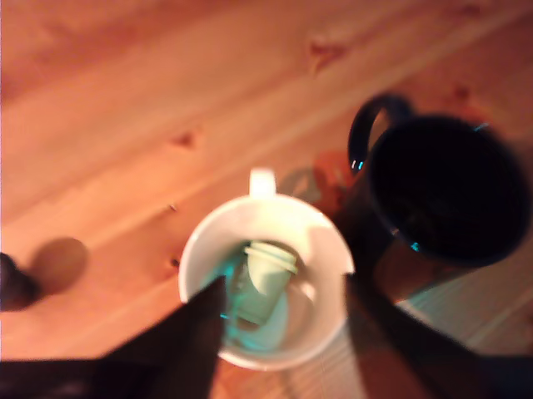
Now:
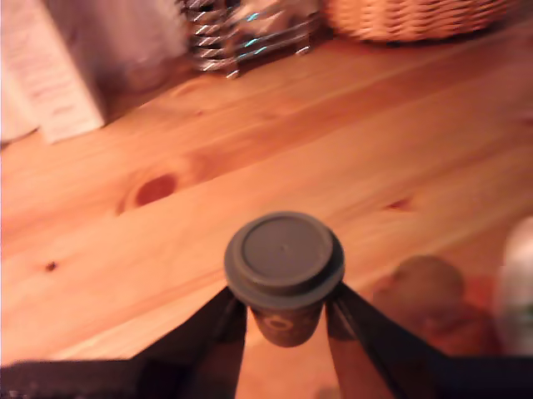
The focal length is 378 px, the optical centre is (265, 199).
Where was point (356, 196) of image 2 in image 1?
[143, 131]
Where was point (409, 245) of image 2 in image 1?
[182, 179]
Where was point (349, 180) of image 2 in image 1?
[138, 114]
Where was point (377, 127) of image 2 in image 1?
[174, 52]
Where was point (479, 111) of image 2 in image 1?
[270, 37]
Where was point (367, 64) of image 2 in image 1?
out of view
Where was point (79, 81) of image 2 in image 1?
out of view
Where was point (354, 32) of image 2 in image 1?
out of view
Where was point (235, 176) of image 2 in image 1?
[20, 109]
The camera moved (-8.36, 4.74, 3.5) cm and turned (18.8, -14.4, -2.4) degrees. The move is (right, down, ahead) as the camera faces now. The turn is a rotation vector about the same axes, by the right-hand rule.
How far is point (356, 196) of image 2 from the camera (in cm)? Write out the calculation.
Same point in image 1: (143, 131)
Lens distortion: small
Corrected for the turn = (143, 131) rotated by (-18.8, 14.4, 2.4) degrees = (243, 254)
Disparity in x = 243 − 356 = -113 px
Pixels from centre = 243 − 265 = -22 px
Depth = (focal length × move right − pixels from centre × move ahead) / disparity = (378 × (-8.36) − (-22) × 3.5) / (-113) = (-3160.08 − (-77)) / (-113) = -3083.08 / (-113) = 27.3 cm
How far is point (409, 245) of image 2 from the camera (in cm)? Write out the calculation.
Same point in image 1: (182, 179)
Lens distortion: small
Corrected for the turn = (182, 179) rotated by (-18.8, 14.4, 2.4) degrees = (276, 304)
Disparity in x = 276 − 409 = -133 px
Pixels from centre = 276 − 265 = 11 px
Depth = (focal length × move right − pixels from centre × move ahead) / disparity = (378 × (-8.36) − 11 × 3.5) / (-133) = (-3160.08 − 38.5) / (-133) = -3198.58 / (-133) = 24.0 cm
